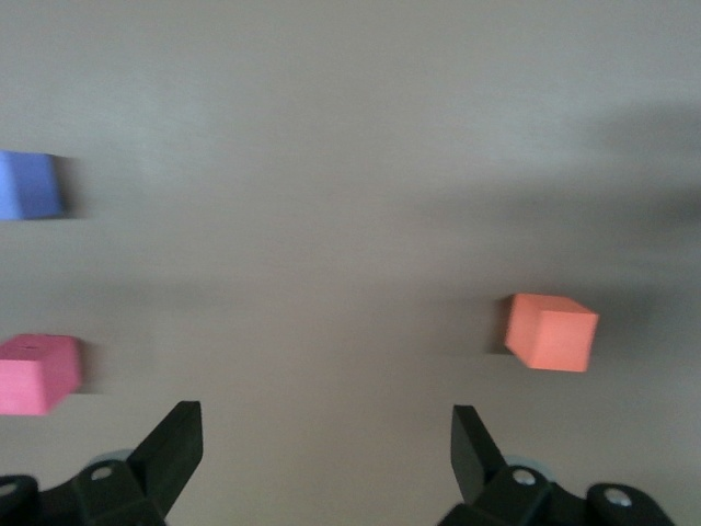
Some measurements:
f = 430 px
quick check: pixel (546, 432) or pixel (226, 193) closer to cam? Pixel (226, 193), I think.
quick check: pixel (514, 277) or pixel (459, 23) closer to cam? Pixel (459, 23), I think.
How far is pixel (185, 238) to pixel (514, 277)? No need to be exact. The distance is about 35 centimetres.
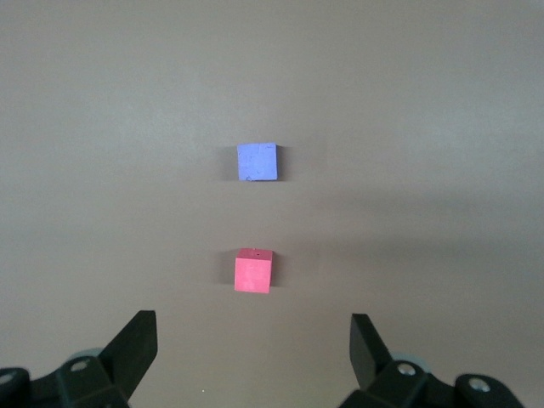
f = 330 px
How far is pixel (523, 330) to pixel (257, 103)? No need to be exact. The distance is about 65 centimetres.
